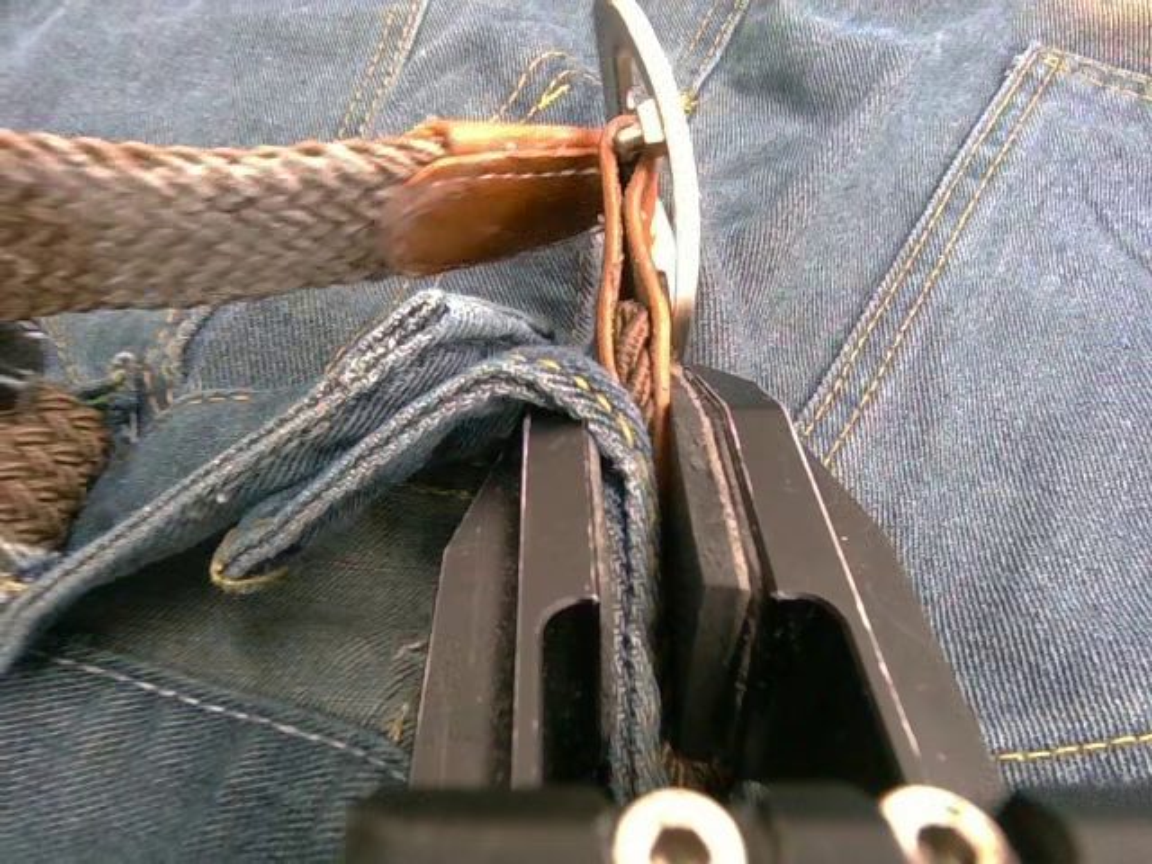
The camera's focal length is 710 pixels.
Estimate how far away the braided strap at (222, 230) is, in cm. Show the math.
True size ~ 1.8 cm
Edges: (222, 150), (222, 301)
Size in the image = 301 - 150 = 151 px
Depth = focal length * true size / size in the image = 710 * 1.8 / 151 = 8.5 cm
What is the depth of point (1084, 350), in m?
0.102
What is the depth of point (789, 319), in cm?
10.9
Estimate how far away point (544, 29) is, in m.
0.157
